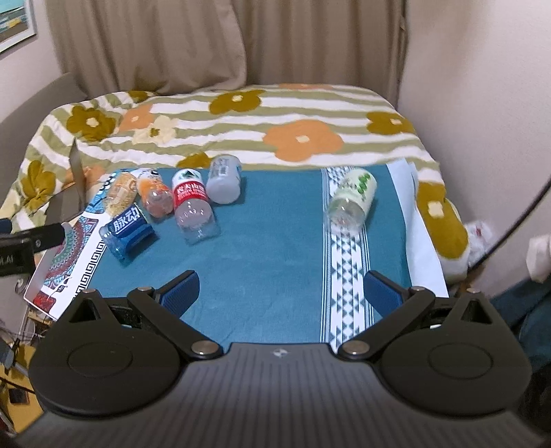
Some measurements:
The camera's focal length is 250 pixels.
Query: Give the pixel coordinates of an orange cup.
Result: (x=153, y=193)
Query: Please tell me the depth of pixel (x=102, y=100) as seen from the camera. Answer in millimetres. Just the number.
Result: 1204
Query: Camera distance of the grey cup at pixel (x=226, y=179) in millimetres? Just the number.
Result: 422
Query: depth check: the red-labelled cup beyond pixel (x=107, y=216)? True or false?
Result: False.
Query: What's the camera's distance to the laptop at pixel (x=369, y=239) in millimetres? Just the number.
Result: Not in the image.
